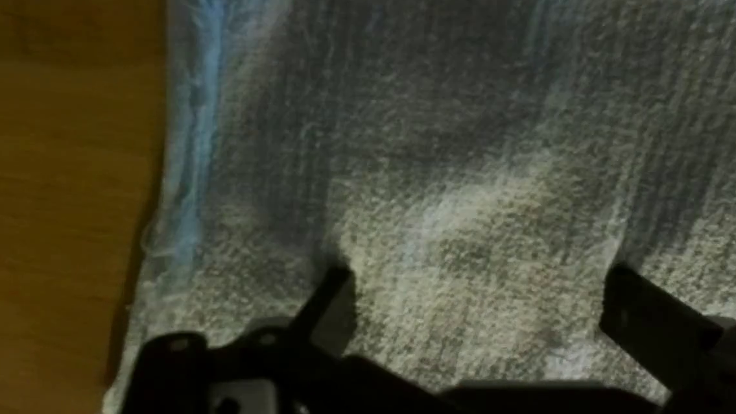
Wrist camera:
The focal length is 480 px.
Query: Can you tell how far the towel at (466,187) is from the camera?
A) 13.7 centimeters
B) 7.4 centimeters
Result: A)
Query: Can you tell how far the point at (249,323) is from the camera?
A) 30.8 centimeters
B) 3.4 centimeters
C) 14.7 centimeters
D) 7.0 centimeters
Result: C)
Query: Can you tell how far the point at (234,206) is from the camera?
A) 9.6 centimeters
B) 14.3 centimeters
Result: B)
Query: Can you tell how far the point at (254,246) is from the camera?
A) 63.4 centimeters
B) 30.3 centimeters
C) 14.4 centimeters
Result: C)
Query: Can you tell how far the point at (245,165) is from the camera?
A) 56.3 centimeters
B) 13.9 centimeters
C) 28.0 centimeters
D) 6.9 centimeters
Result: B)
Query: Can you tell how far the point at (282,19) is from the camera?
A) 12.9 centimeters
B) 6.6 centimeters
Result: A)
